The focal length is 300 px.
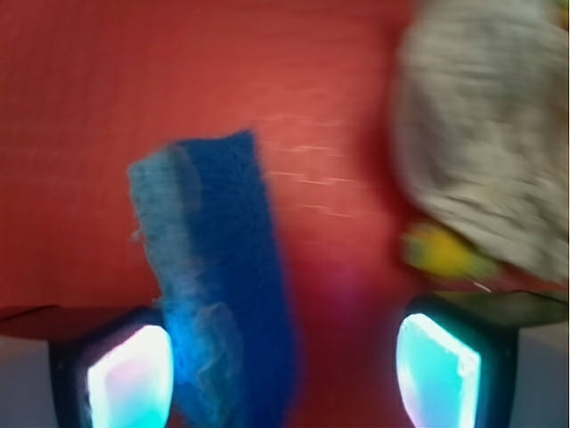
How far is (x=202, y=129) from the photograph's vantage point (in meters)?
0.089

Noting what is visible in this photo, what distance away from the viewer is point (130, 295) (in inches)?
3.57

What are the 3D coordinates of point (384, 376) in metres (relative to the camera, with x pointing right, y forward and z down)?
(0.035, 0.087, 0.048)

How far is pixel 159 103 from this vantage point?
0.090 meters

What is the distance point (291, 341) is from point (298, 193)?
0.045 metres

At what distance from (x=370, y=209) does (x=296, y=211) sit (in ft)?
0.073

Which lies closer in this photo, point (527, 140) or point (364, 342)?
point (527, 140)

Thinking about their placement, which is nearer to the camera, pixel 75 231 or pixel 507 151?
pixel 507 151

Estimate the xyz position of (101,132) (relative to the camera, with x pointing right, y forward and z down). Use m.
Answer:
(-0.054, 0.090, -0.027)

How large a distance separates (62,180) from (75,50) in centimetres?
4.4

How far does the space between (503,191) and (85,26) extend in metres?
0.133

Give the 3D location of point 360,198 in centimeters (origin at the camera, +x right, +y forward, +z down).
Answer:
(2.7, 8.7, -0.6)

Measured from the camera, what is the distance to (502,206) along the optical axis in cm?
6.7

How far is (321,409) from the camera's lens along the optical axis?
0.287 ft

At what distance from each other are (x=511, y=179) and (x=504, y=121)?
0.045 feet

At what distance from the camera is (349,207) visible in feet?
0.286

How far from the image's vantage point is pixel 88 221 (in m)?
0.091

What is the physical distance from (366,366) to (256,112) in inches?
3.31

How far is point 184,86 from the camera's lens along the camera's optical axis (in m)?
0.090

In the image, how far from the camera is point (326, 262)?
0.087m
